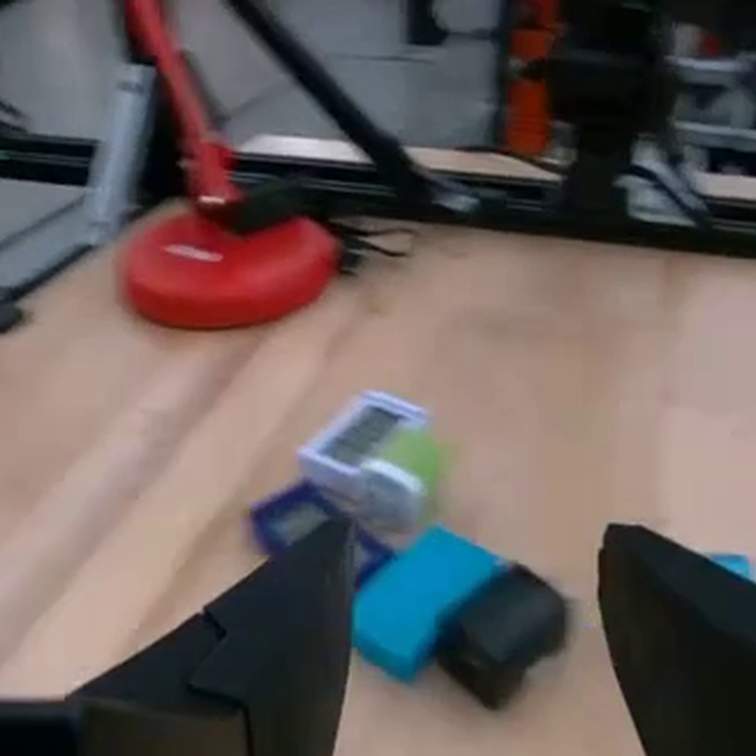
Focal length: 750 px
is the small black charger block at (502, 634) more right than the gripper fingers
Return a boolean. True
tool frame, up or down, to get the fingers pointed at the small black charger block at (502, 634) Down
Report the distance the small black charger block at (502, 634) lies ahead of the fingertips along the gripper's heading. ~11.4 centimeters
